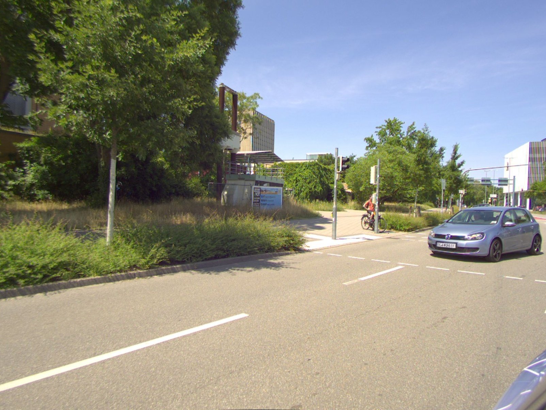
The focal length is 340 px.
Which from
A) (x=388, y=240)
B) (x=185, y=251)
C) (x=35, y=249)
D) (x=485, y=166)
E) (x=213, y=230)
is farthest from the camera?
(x=485, y=166)

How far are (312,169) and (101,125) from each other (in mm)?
39590

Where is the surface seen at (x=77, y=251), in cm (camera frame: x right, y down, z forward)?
(-361, 84, 615)

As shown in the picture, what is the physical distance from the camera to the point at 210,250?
26.7 ft

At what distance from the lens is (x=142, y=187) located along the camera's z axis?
75.8 feet

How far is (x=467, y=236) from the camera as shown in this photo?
30.4 feet

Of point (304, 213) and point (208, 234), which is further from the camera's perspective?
point (304, 213)

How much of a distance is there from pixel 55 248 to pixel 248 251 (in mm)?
4459

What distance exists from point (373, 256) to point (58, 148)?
19.7 m

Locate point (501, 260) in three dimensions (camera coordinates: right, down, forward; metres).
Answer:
(6.09, 1.43, 9.24)

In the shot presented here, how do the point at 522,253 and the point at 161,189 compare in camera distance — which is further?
the point at 161,189

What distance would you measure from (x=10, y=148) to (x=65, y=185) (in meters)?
4.19

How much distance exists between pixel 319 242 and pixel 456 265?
4.70 m

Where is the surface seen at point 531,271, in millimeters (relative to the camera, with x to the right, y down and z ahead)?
(5810, 1435, 7833)

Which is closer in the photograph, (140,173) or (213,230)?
(213,230)

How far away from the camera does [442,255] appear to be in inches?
396

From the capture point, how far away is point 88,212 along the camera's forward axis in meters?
14.6

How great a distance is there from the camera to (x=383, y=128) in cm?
5999

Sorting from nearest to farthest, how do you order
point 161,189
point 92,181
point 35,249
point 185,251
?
1. point 35,249
2. point 185,251
3. point 92,181
4. point 161,189

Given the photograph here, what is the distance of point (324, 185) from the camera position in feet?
152

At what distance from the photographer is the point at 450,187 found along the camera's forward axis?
1209 inches

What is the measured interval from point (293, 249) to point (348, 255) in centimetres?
162

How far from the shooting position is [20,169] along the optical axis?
21997 mm
